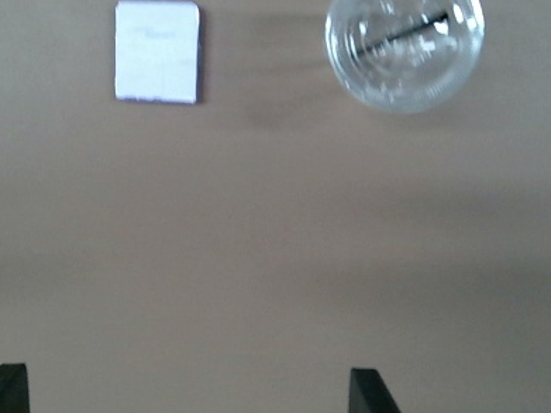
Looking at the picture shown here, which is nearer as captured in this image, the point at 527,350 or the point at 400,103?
the point at 400,103

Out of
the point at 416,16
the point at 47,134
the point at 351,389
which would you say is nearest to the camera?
the point at 351,389

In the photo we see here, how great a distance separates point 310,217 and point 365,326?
0.123 m

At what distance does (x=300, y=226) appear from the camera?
1.723ft

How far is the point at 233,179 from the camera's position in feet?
1.685

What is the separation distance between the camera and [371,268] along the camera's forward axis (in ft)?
1.760

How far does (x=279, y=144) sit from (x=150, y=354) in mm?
252

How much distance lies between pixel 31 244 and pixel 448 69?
1.351ft

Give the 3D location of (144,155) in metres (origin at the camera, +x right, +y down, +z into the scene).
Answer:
(-0.124, -0.048, 0.507)

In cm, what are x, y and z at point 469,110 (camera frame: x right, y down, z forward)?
(17.4, -8.7, 50.2)

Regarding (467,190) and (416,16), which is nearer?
(416,16)

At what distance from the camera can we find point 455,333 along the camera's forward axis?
1.816ft

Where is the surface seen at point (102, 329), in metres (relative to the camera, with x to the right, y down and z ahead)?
(-0.177, 0.125, 0.548)

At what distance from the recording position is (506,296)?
21.46 inches

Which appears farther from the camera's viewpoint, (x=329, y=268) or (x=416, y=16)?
(x=329, y=268)

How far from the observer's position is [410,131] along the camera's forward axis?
506 mm

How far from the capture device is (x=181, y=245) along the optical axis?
528mm

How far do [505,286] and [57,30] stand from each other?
48.6 centimetres

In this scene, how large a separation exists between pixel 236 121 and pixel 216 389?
0.275m

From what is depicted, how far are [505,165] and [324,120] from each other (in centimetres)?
17.0

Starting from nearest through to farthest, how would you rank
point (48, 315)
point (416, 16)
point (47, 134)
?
point (416, 16) → point (47, 134) → point (48, 315)

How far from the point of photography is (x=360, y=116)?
501 millimetres

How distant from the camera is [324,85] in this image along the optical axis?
1.621 feet
